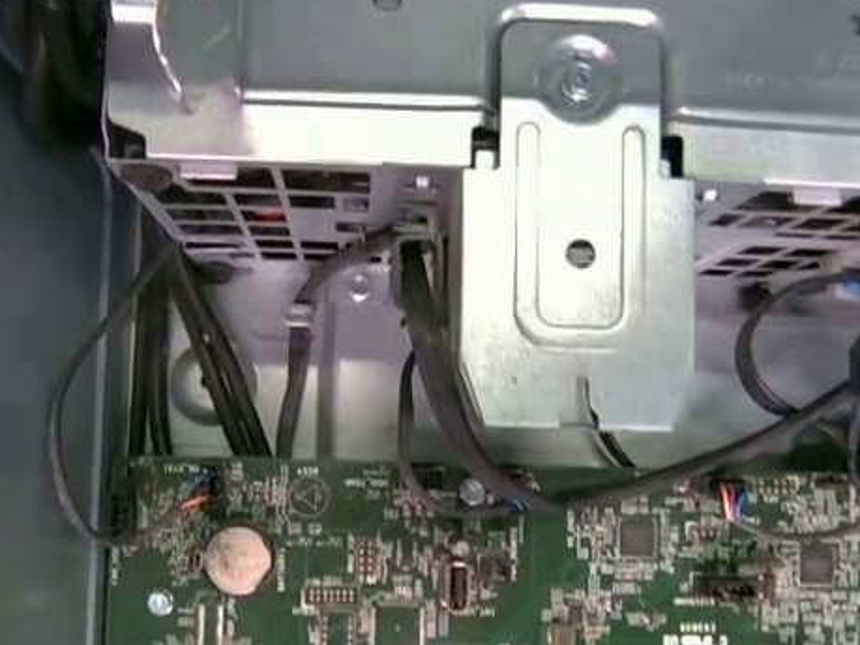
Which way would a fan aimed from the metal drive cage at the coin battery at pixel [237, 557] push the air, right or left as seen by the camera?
Left.
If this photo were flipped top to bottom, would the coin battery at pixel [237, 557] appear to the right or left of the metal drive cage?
Left.
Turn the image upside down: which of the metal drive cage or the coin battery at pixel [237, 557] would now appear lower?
The metal drive cage.
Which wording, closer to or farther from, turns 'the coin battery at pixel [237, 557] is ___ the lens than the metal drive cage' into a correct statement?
Farther from.
